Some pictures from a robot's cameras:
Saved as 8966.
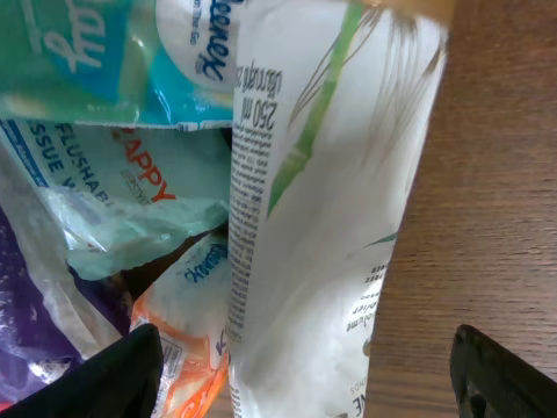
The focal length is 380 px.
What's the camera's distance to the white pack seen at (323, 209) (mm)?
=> about 87 millimeters
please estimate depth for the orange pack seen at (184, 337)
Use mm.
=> about 109 millimeters
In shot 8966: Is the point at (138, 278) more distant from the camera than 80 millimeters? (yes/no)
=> yes
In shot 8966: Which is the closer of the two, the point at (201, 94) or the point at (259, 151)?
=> the point at (259, 151)
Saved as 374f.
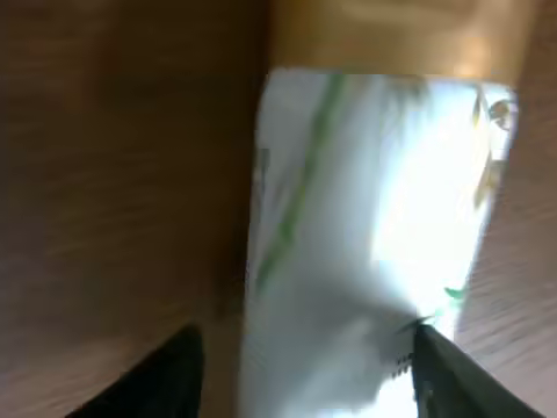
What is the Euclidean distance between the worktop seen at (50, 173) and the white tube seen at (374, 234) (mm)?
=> about 72 millimeters
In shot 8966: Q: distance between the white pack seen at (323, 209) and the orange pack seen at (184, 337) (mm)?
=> about 56 millimeters
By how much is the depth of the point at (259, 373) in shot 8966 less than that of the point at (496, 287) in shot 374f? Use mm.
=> 42 millimeters
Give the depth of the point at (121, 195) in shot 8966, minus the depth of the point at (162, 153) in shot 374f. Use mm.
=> 25 millimeters
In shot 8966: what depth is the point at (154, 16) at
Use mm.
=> about 92 millimeters
